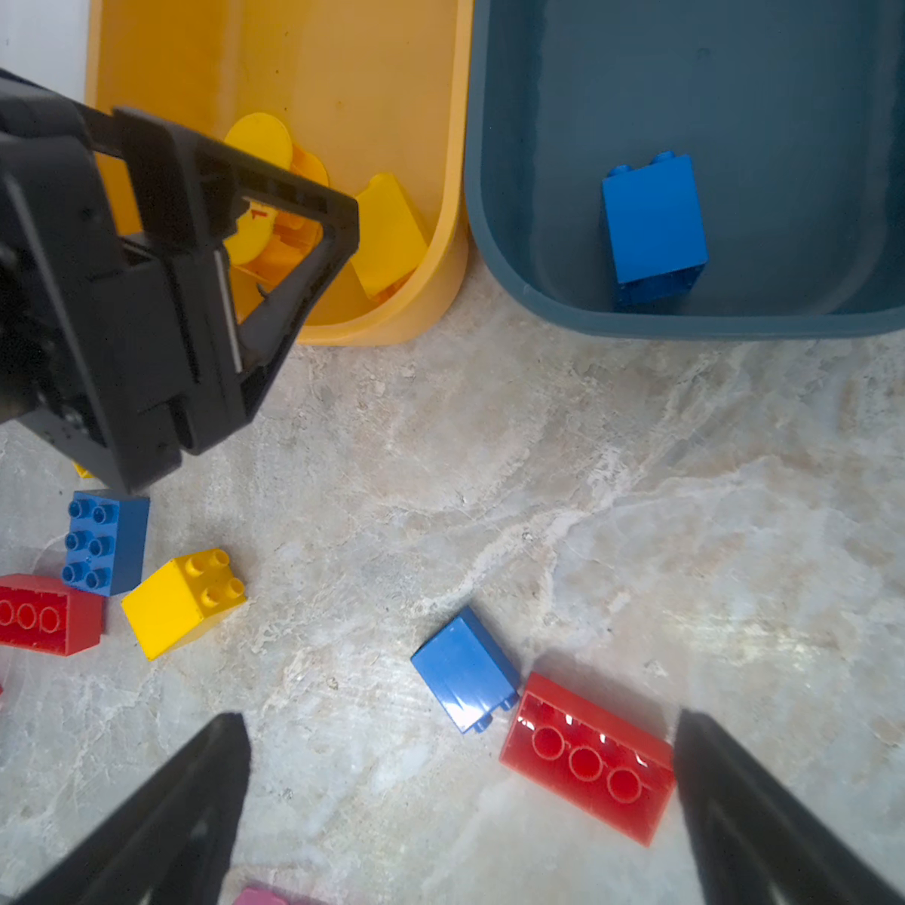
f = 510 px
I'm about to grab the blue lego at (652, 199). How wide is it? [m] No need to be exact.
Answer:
~0.03m
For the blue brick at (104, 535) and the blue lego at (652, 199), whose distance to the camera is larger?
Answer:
the blue brick
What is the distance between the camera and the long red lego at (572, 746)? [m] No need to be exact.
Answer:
~0.21m
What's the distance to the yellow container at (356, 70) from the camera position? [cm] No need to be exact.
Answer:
~25cm
